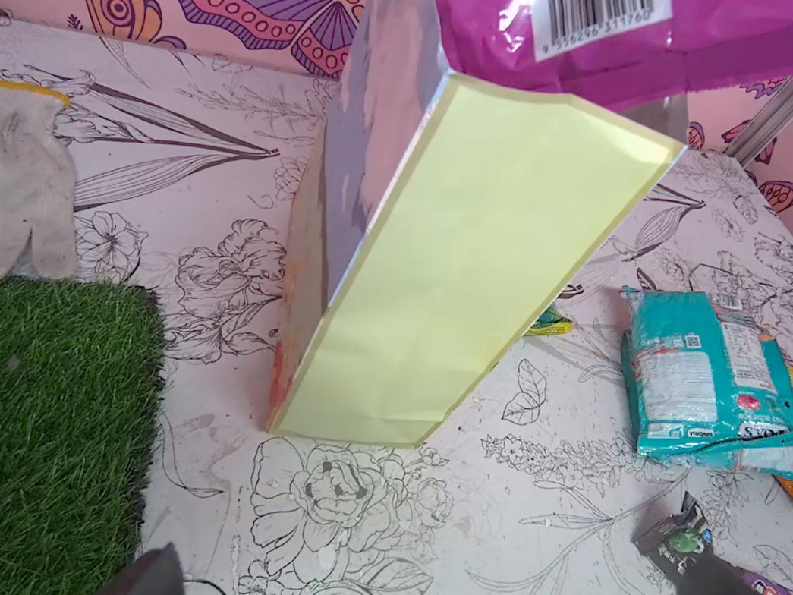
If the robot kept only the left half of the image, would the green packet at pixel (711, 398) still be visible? no
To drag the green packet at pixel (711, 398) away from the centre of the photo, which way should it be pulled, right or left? right
